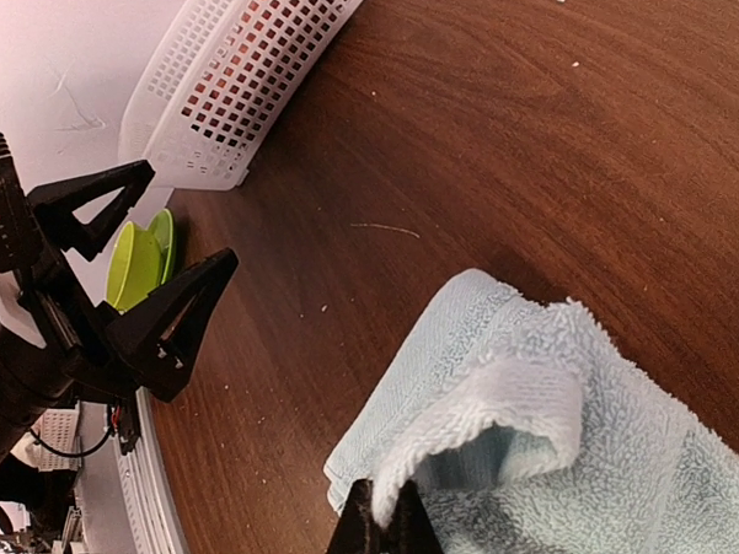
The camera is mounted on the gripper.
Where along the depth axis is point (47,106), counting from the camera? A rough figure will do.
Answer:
Roughly 41 cm.
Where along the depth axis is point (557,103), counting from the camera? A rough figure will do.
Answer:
Roughly 18 cm.
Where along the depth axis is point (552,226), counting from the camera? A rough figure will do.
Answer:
Roughly 17 cm.
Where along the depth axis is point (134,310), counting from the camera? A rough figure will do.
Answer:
Roughly 17 cm.
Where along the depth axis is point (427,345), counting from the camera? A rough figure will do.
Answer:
Roughly 18 cm.
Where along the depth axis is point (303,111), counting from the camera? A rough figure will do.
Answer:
Roughly 33 cm.
